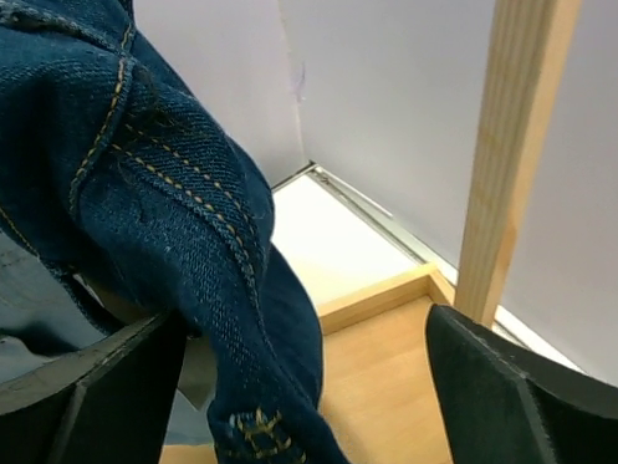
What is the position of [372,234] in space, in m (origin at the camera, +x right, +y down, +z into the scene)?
(0.094, 0.004, 0.733)

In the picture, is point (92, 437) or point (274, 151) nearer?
point (92, 437)

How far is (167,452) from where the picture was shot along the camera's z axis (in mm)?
552

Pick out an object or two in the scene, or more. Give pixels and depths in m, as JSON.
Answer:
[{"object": "upright post", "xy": [526, 122], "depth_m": 0.278}, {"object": "skirt", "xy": [161, 197], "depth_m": 0.109}]

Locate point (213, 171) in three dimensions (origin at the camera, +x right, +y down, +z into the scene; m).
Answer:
(-0.022, -0.014, 0.113)

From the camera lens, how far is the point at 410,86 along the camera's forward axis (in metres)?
0.547

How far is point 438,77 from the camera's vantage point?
50.2 cm

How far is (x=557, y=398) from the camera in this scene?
75 millimetres

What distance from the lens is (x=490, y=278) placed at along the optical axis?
395 mm

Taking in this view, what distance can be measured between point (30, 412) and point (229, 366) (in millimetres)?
40

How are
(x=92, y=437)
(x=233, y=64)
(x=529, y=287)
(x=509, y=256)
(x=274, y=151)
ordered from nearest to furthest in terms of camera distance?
1. (x=92, y=437)
2. (x=509, y=256)
3. (x=529, y=287)
4. (x=233, y=64)
5. (x=274, y=151)

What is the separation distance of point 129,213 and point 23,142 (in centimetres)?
2.7

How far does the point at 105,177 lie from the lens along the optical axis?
11.2 cm

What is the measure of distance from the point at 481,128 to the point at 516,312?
352 millimetres

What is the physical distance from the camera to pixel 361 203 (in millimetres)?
777

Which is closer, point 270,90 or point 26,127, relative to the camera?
point 26,127

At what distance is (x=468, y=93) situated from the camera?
18.96 inches

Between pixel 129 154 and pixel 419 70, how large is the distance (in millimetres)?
462
